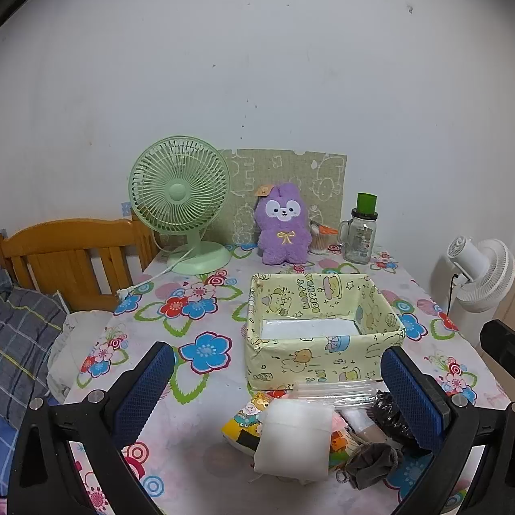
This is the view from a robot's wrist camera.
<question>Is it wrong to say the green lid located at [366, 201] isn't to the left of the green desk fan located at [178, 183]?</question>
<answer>No</answer>
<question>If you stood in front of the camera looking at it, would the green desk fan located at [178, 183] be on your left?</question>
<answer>No</answer>
